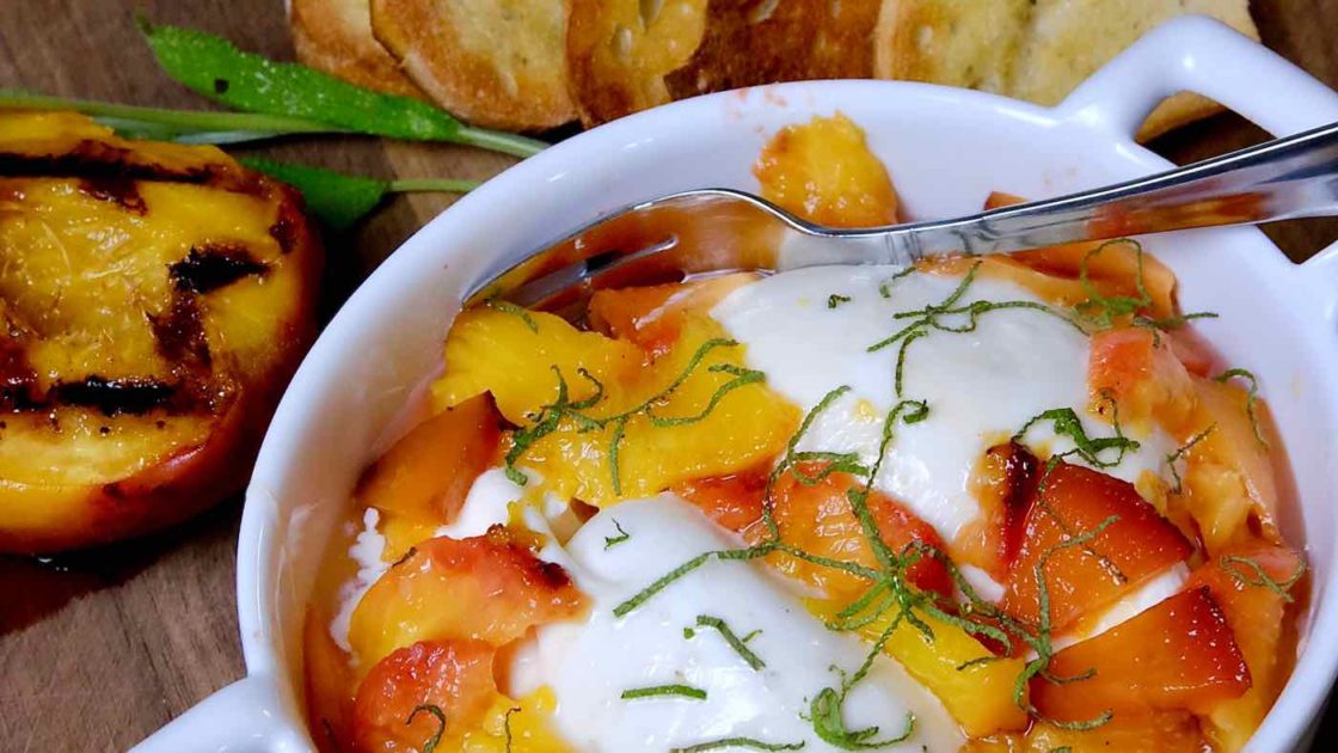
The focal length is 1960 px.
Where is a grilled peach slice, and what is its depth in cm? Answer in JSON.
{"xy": [615, 403], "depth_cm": 30.7}
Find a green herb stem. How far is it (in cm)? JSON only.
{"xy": [311, 95], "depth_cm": 38.8}
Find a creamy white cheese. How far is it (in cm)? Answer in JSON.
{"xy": [933, 375], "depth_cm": 30.0}
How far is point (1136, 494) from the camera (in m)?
0.287
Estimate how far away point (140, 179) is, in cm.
35.3
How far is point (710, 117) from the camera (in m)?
0.325
